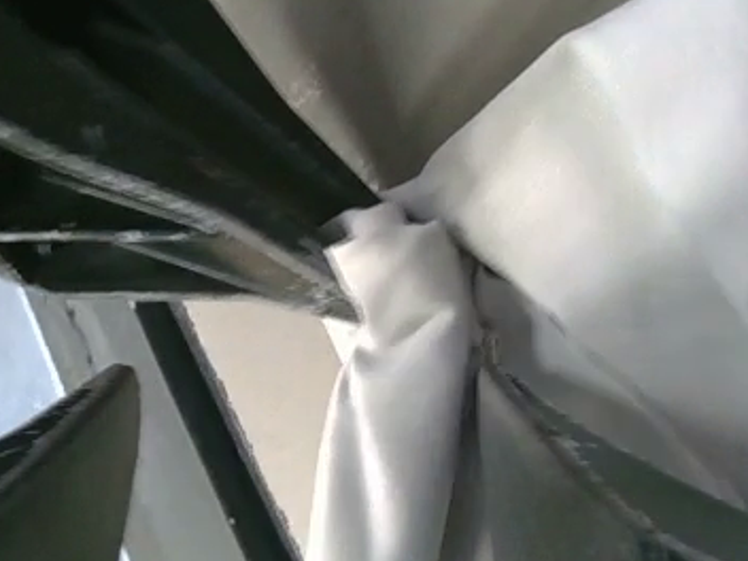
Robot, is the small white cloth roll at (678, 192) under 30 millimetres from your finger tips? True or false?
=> False.
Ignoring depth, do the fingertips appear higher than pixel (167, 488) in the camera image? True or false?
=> True.
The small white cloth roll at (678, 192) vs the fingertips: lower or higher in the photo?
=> Higher.
